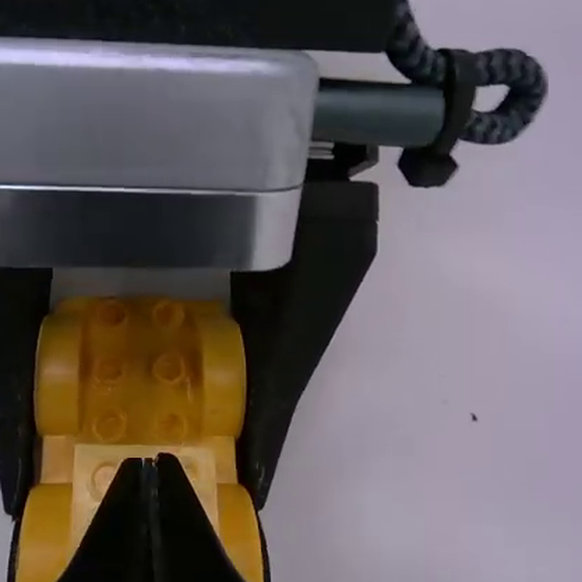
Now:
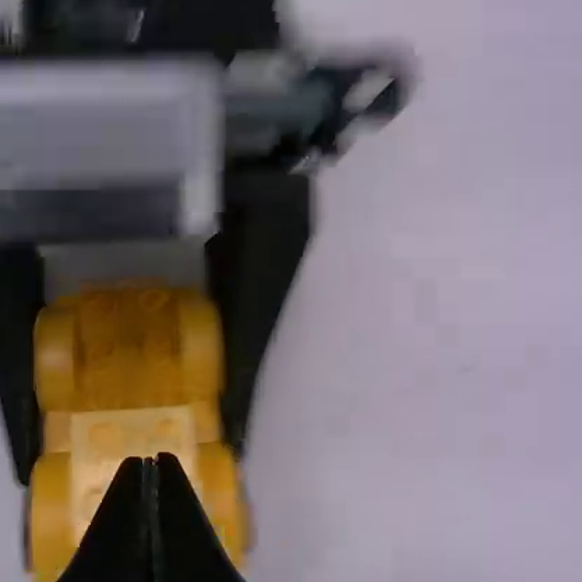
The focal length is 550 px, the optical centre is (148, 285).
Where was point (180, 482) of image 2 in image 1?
on the gripper
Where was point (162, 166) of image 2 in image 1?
moved
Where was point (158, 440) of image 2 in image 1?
hidden
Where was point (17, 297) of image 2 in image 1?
[35, 320]
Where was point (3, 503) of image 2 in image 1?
out of view
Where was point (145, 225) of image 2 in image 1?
moved
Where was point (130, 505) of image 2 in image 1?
on the gripper
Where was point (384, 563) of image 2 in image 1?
out of view
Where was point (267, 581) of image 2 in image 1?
out of view
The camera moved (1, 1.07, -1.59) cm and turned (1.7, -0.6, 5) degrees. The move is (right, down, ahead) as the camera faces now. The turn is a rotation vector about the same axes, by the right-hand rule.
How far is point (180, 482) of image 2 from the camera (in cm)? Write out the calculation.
Same point in image 1: it moves with the camera, so can't triangulate
Depth ≈ 8.0 cm
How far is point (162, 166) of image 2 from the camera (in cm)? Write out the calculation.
Same point in image 1: it moved, so can't triangulate
Depth ≈ 7.9 cm
